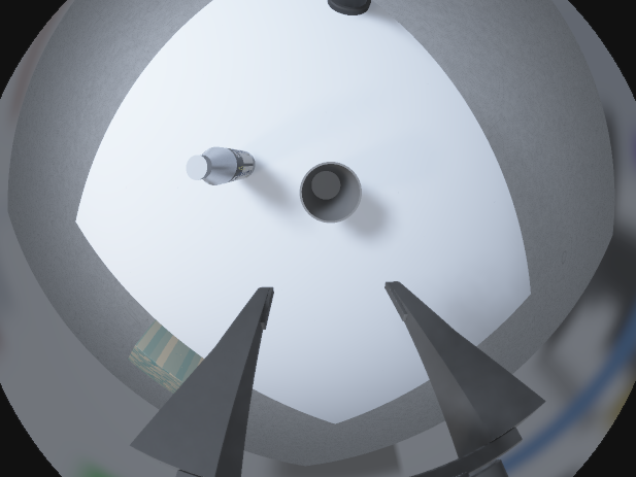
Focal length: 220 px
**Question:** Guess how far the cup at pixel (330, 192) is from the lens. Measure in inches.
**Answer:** 15.6 inches.

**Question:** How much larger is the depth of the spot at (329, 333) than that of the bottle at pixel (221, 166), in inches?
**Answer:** It's 10.7 inches deeper.

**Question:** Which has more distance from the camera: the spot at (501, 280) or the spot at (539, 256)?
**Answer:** The spot at (539, 256) is further.

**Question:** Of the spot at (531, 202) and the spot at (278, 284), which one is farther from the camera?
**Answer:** The spot at (531, 202).

